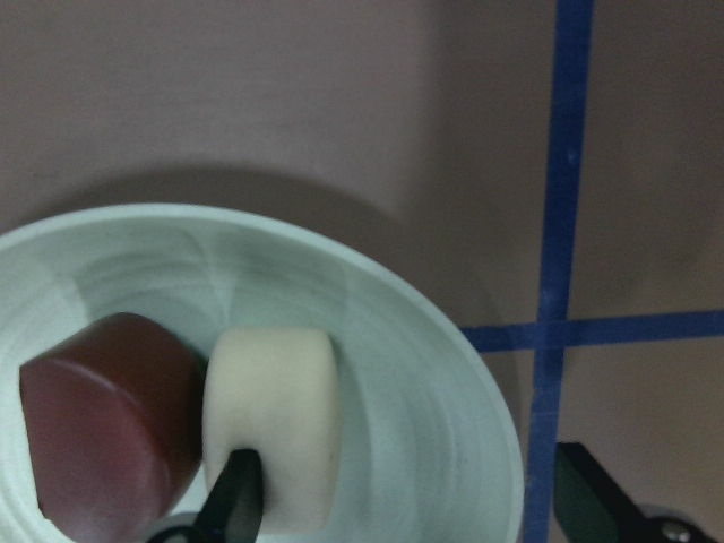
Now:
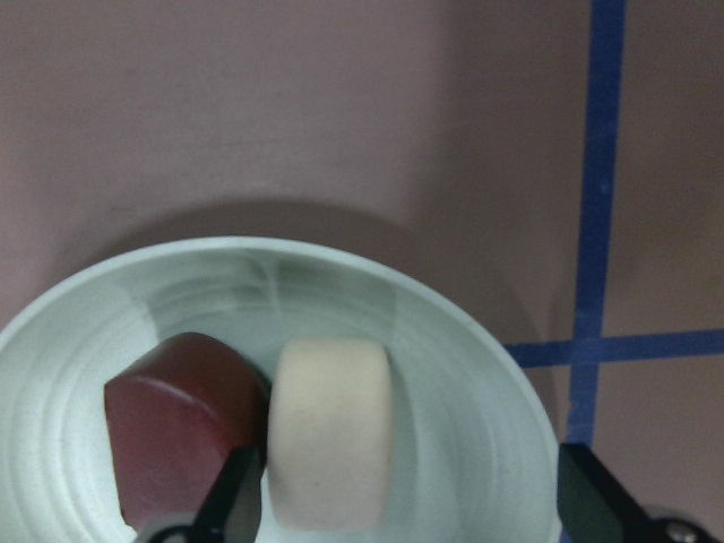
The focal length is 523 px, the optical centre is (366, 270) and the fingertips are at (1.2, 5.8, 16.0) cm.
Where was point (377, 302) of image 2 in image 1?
[326, 280]
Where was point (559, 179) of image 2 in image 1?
[524, 148]
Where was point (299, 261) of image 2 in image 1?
[238, 235]
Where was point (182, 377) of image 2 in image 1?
[106, 363]
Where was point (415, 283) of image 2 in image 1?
[370, 261]
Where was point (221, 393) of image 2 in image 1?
[149, 381]
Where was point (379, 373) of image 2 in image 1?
[321, 366]
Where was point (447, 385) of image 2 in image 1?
[403, 370]
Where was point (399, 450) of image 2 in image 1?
[350, 440]
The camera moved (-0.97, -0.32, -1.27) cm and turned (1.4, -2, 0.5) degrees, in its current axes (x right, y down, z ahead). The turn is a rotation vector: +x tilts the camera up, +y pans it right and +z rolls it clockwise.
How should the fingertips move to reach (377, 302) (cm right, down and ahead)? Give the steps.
Same point in image 1: (326, 280)
Lens distortion: small
Corrected for the turn = (326, 280) rotated by (-1.4, 2, -0.5) degrees = (344, 293)
Disparity in x = 344 - 377 = -33 px
Pixels from centre = 344 - 366 = -22 px
Depth = (focal length · move right - pixels from centre · move ahead) / disparity = (523 · (-0.97) - (-22) · (-1.27)) / (-33) = (-507.31 - 27.94) / (-33) = -535.25 / (-33) = 16.2 cm
Right of the camera = (x - centre x) · depth / focal length = (377 - 366) · 16.2 / 523 = 0.3 cm
Down from the camera = (y - centre y) · depth / focal length = (302 - 270) · 16.2 / 523 = 1.0 cm
From the fingertips = (right, down, depth) - fingertips = (0.3, 1.0, 16.2) - (1.2, 5.8, 16.0) = (-0.9, -4.8, 0.2) cm
Between the fingers? no
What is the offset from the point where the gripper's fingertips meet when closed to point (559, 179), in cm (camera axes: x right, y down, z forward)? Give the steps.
Same point in image 1: (524, 148)
Lens distortion: small
Corrected for the turn = (524, 148) rotated by (-1.4, 2, -0.5) degrees = (542, 159)
Disparity in y = 159 - 179 = -20 px
Pixels from centre = 159 - 270 = -111 px
Depth = (focal length · move down - pixels from centre · move ahead) / disparity = (523 · (-0.32) - (-111) · (-1.27)) / (-20) = (-167.36 - 140.97) / (-20) = -308.33 / (-20) = 15.4 cm
Right of the camera = (x - centre x) · depth / focal length = (559 - 366) · 15.4 / 523 = 5.7 cm
Down from the camera = (y - centre y) · depth / focal length = (179 - 270) · 15.4 / 523 = -2.7 cm
From the fingertips = (right, down, depth) - fingertips = (5.7, -2.7, 15.4) - (1.2, 5.8, 16.0) = (4.5, -8.5, -0.6) cm
Between the fingers? no
